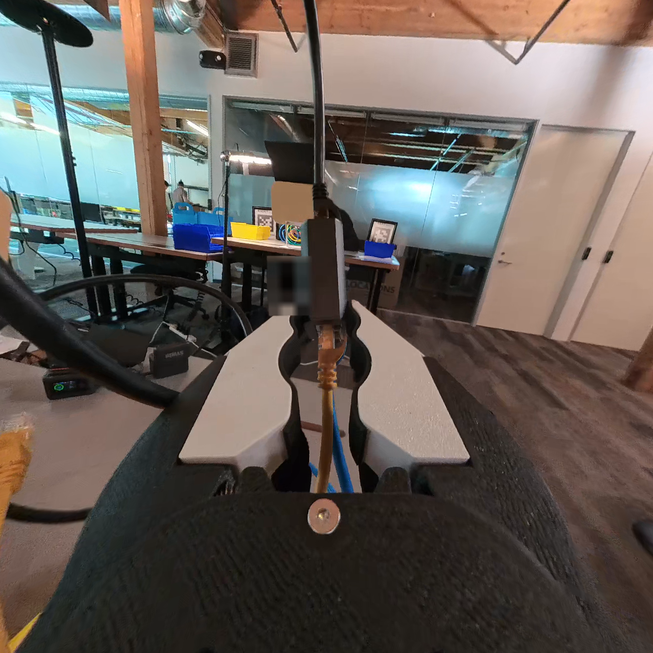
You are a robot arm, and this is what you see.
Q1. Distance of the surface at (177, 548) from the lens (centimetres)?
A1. Its depth is about 4.6 cm.

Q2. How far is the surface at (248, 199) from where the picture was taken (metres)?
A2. Depth: 3.860 m.

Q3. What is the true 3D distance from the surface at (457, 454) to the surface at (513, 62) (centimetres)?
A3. Somewhere around 440.8 cm.

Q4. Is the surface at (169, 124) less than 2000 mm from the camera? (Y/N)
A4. N

